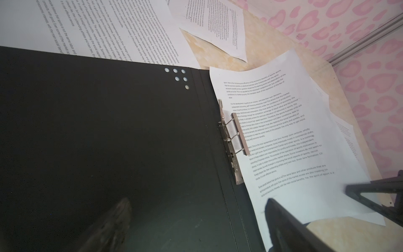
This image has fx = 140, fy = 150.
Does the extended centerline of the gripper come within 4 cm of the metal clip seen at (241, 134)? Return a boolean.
False
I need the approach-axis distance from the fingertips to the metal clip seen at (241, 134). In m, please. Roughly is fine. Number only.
0.13
